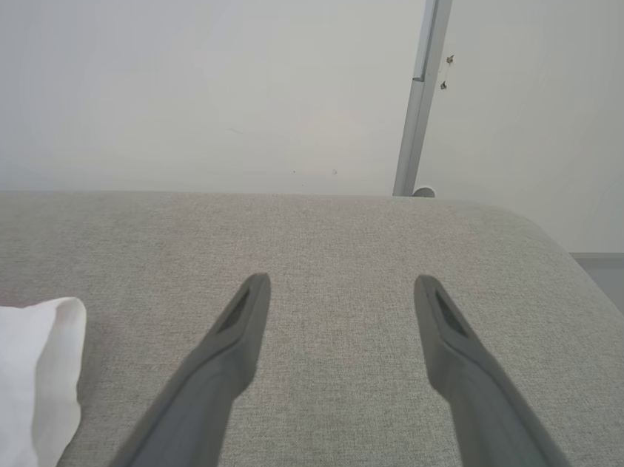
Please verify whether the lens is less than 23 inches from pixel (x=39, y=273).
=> yes
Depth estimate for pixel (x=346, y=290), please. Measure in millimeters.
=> Maybe 283 millimeters.
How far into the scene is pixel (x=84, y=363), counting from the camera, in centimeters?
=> It's about 22.7 centimeters away.
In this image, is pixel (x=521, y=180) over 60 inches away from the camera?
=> no
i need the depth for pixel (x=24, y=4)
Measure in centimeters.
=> 41.6 centimeters, roughly.
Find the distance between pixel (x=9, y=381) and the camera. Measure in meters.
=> I'd say 0.178 meters.
